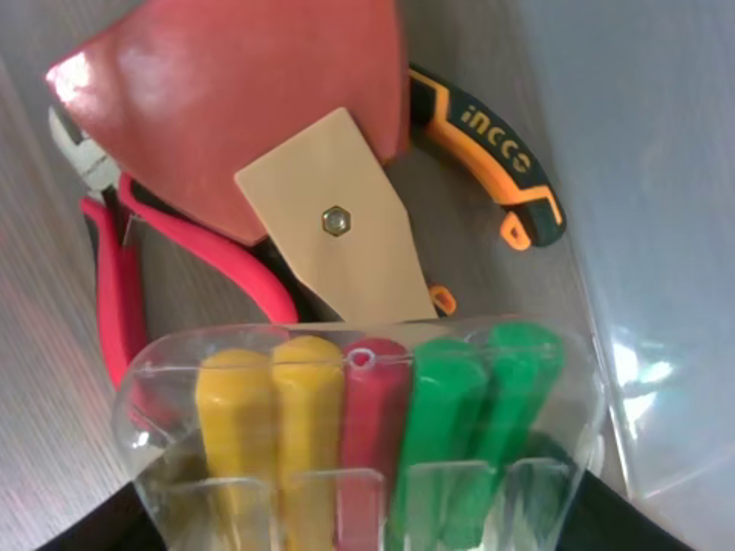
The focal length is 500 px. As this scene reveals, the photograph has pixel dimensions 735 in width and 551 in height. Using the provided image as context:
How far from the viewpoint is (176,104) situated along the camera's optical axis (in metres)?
0.13

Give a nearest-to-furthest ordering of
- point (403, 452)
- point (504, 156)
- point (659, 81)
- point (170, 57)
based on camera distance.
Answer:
point (403, 452) < point (170, 57) < point (504, 156) < point (659, 81)

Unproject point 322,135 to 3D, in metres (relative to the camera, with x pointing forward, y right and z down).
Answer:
(0.129, -0.012, -0.036)

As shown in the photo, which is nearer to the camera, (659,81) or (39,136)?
(39,136)

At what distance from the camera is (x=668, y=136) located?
181 millimetres

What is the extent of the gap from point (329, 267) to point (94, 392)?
0.337 ft

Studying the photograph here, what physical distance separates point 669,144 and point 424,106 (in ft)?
0.34

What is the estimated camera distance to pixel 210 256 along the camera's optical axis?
144mm

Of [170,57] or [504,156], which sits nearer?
[170,57]

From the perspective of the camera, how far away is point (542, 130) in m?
0.17

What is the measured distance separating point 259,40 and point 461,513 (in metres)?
0.12

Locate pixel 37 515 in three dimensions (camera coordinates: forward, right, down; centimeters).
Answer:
(17.6, -11.9, 8.6)

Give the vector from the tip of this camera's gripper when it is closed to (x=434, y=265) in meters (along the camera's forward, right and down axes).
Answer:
(0.083, 0.025, -0.038)

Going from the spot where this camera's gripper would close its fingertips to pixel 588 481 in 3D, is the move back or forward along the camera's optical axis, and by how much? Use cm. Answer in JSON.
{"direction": "back", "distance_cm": 2.3}

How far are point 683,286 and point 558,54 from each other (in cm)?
10.0

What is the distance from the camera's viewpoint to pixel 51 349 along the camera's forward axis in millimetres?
167

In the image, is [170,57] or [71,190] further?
[71,190]

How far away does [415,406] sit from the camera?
66mm

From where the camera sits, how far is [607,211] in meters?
0.18

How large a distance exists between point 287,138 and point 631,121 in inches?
4.99

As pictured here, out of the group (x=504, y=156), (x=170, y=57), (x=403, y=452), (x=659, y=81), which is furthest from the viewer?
(x=659, y=81)

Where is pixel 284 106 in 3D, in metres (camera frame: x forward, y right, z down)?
(0.130, -0.022, -0.044)

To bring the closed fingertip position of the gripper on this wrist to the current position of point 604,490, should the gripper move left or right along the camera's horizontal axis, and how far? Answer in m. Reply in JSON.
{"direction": "right", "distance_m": 0.034}

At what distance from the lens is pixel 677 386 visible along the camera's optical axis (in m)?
0.20

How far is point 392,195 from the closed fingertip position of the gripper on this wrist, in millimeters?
68

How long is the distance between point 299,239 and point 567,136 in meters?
0.11

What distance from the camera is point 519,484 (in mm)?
71
